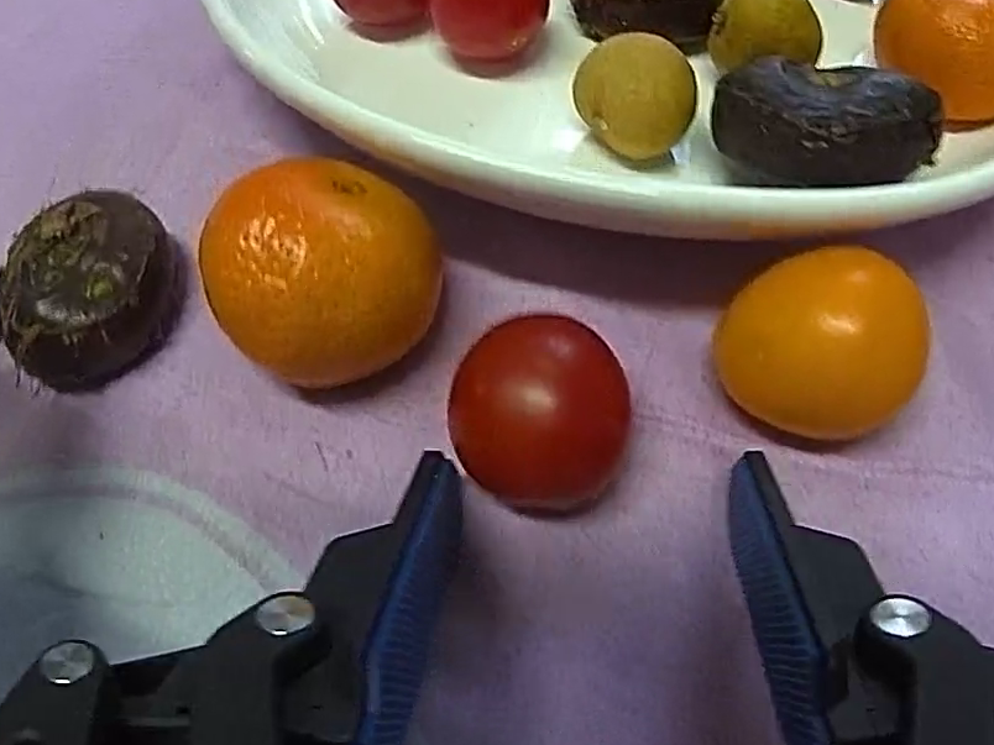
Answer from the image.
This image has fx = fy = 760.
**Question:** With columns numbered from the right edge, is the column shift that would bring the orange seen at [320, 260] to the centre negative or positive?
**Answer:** negative

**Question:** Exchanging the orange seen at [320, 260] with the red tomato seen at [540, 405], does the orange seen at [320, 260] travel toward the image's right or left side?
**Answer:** right

